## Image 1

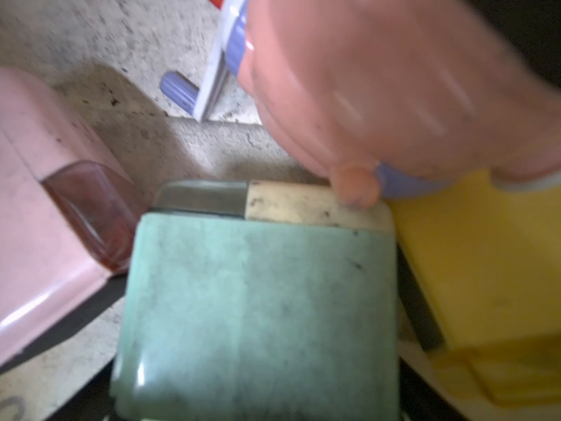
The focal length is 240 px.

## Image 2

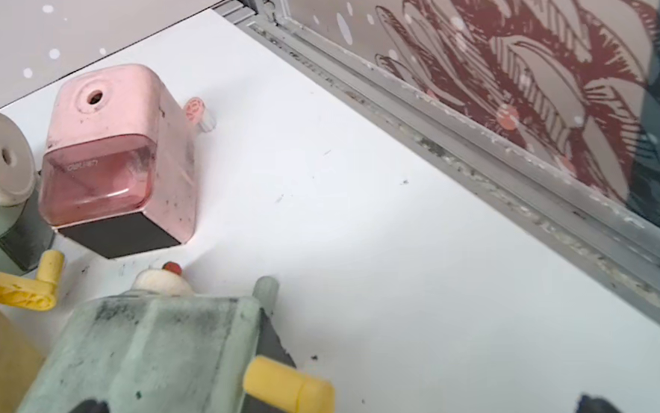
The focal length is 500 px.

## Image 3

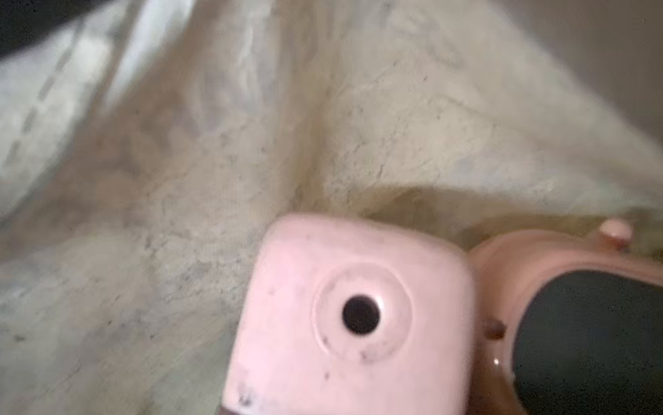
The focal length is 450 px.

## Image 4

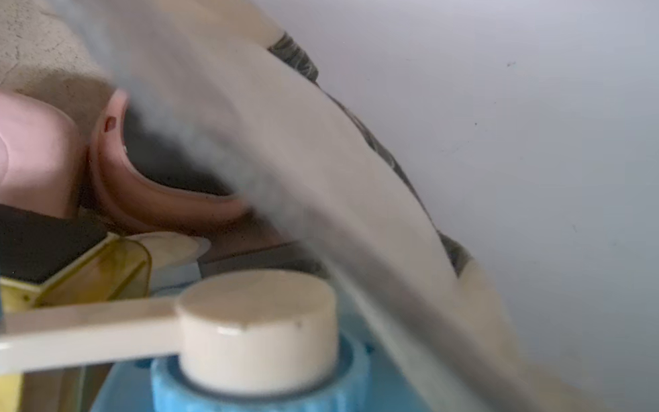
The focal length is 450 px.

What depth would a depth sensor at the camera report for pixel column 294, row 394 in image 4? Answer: About 66 mm.
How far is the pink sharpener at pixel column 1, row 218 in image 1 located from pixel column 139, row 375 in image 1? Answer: About 62 mm.
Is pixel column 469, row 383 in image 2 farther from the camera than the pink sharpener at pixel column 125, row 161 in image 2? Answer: No.
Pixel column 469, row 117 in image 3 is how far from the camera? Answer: About 131 mm.
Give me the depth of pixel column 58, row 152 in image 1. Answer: About 73 mm.
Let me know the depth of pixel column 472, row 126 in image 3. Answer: About 132 mm.
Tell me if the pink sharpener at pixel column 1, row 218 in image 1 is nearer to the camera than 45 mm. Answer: No.
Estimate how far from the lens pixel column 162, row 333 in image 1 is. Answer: About 61 mm.
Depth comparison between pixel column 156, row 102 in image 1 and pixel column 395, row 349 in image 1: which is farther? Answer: Pixel column 156, row 102 in image 1.
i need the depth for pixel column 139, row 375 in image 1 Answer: About 59 mm.
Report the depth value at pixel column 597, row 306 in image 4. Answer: About 238 mm.
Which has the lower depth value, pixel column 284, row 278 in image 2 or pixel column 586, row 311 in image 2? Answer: Pixel column 586, row 311 in image 2.
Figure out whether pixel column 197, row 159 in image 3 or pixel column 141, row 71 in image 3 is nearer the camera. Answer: Pixel column 141, row 71 in image 3.
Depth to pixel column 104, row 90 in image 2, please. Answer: About 256 mm.
